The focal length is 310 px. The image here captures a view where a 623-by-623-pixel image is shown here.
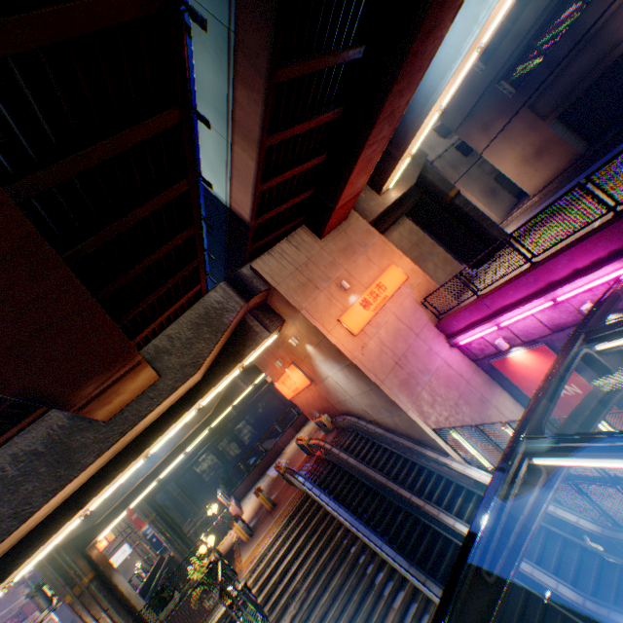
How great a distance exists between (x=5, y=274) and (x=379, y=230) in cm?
1739

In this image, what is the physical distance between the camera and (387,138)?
1160 cm

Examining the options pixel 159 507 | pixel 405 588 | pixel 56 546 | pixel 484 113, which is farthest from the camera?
pixel 159 507

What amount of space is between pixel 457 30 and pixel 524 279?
926cm

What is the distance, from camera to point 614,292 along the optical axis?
22.5 feet

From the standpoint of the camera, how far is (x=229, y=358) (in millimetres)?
13492

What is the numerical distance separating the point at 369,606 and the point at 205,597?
6.78 m

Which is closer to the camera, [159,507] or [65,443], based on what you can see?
[65,443]

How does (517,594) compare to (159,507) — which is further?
(159,507)

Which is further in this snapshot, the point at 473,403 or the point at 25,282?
the point at 473,403

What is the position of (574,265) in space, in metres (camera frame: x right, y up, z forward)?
(7.75, 1.36, 9.17)

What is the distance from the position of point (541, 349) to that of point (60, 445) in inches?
656

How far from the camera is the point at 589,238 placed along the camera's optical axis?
853 cm

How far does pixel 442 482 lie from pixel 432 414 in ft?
8.85

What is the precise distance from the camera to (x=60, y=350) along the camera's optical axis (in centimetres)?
584

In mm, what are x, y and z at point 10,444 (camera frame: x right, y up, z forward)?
(-9113, -4019, 9422)

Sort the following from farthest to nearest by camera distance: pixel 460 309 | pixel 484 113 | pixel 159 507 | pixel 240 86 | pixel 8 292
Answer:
pixel 159 507 → pixel 484 113 → pixel 460 309 → pixel 240 86 → pixel 8 292

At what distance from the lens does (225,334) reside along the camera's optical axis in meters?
12.5

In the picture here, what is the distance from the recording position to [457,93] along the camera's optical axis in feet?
84.9

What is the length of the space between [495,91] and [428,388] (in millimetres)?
24850

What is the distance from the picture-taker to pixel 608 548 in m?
8.70

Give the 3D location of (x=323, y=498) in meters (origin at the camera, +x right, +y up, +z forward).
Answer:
(0.52, -7.97, 13.24)

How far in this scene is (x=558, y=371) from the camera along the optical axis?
18.2 ft
